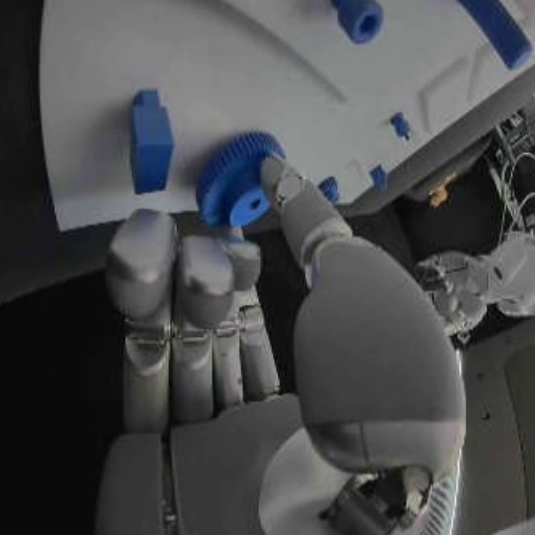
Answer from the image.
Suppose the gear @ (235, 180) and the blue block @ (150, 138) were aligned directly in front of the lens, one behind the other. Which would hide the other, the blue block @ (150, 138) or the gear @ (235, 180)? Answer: the blue block
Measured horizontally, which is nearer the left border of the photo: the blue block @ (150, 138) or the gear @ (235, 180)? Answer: the blue block
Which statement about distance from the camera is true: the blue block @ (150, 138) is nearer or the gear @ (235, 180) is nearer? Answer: the blue block is nearer
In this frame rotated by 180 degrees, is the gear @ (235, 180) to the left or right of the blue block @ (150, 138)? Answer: left
